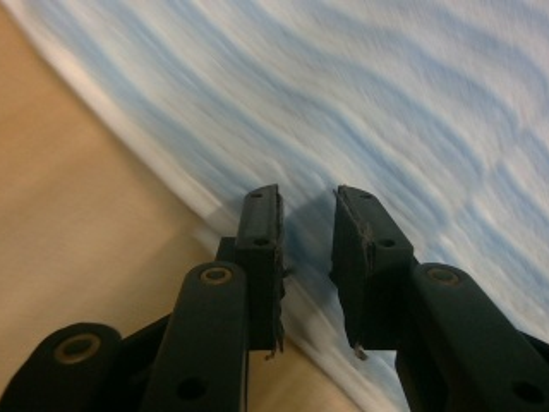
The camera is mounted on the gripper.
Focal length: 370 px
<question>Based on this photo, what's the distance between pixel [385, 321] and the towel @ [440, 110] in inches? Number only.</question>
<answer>3.9</answer>
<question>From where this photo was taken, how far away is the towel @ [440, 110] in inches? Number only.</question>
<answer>5.8</answer>
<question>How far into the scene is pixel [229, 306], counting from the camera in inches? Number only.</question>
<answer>2.5</answer>
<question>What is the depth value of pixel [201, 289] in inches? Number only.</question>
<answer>2.7</answer>
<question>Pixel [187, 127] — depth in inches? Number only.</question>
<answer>5.2</answer>
